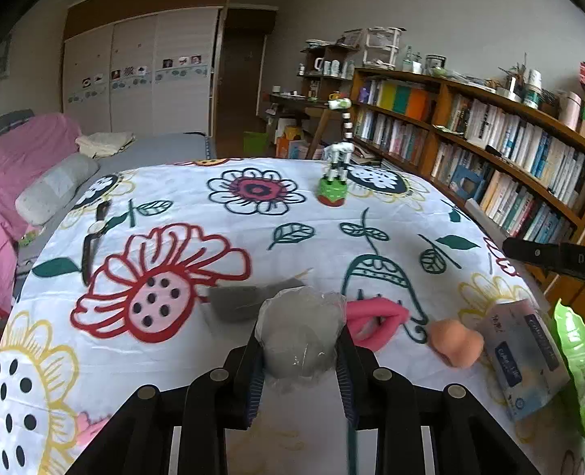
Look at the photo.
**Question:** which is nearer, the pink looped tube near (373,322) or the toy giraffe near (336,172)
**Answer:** Closer: the pink looped tube

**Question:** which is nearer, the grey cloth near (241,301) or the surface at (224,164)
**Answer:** Closer: the grey cloth near (241,301)

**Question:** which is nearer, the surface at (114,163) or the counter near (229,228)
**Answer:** Closer: the counter near (229,228)

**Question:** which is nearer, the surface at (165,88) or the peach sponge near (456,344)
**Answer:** Closer: the peach sponge near (456,344)

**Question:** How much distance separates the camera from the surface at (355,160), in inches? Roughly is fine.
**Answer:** 61 inches from the camera.

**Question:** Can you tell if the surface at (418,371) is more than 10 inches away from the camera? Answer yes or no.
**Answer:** No

